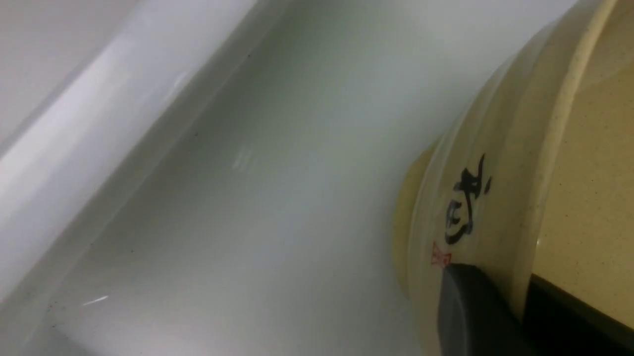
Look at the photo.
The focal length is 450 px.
**Which sits closer to the camera, the spot at pixel (393,139) or the spot at pixel (193,319), in this frame? Reply in plain English.**
Of the spot at pixel (393,139) and the spot at pixel (193,319), the camera is closer to the spot at pixel (193,319).

**Which sits closer to the camera, the spot at pixel (488,67) or the spot at pixel (322,170), in this frame? Reply in plain English.**
Of the spot at pixel (488,67) and the spot at pixel (322,170), the camera is closer to the spot at pixel (322,170).

**Which sits closer to the camera, the spot at pixel (64,295) or the spot at pixel (310,249), in this frame? Reply in plain English.**
Of the spot at pixel (64,295) and the spot at pixel (310,249), the camera is closer to the spot at pixel (64,295).

**What's the camera depth reading for the spot at pixel (213,309) (cm)? Reply in plain English.**
By my estimate, the spot at pixel (213,309) is 24.6cm from the camera.

**how far the spot at pixel (310,249) from the spot at pixel (393,139)
In cm, please. Reply in plain English.**
Measured in 3D, the distance from the spot at pixel (310,249) to the spot at pixel (393,139) is 8.7cm.

**How much is the distance from the spot at pixel (193,319) to the spot at pixel (213,309) (cm)? Reply in plain English.**
Measured in 3D, the distance from the spot at pixel (193,319) to the spot at pixel (213,309) is 1.1cm.

